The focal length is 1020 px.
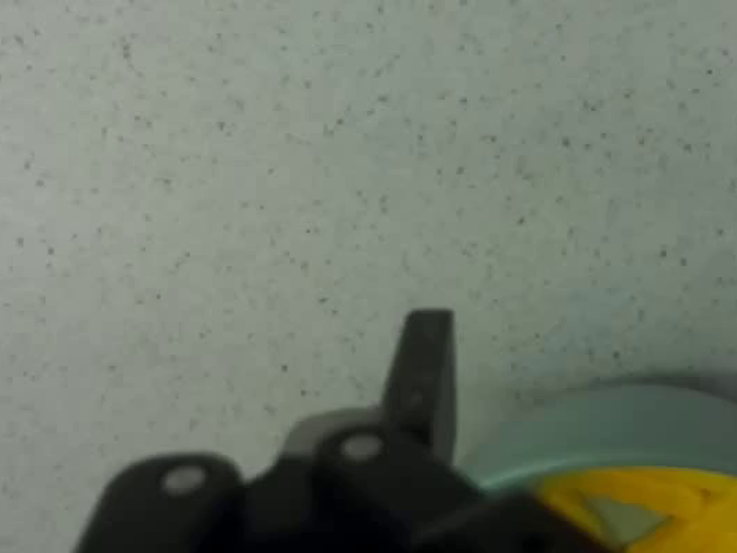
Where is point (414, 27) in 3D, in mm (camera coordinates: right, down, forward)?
(13, -68, 273)

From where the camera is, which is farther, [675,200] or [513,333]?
[513,333]

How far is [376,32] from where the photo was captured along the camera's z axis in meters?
0.277

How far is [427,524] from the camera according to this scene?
3.86 inches

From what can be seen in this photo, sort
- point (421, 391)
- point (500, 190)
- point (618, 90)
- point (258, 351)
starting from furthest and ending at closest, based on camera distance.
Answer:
point (258, 351)
point (500, 190)
point (618, 90)
point (421, 391)

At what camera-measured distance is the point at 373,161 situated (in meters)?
0.297

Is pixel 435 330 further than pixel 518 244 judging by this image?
No

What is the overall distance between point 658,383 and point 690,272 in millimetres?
40

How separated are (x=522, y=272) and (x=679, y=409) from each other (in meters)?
0.061

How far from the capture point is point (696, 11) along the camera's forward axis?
25.3cm

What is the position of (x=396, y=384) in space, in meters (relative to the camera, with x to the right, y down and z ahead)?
(0.004, 0.014, 0.133)

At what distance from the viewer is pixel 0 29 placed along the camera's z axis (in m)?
0.302

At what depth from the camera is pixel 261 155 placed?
0.997ft

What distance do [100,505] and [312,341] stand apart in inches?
8.66

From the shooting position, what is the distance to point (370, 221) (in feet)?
1.004

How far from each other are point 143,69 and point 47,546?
7.70 inches

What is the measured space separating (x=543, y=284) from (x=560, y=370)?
31 millimetres

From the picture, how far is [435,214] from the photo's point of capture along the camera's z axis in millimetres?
300

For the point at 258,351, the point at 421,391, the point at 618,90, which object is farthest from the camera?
the point at 258,351

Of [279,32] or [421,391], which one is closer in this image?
[421,391]

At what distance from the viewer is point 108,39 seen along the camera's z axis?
0.296 metres

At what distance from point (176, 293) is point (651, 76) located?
0.164 m

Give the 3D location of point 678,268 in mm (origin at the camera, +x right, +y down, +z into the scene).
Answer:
(91, -2, 290)
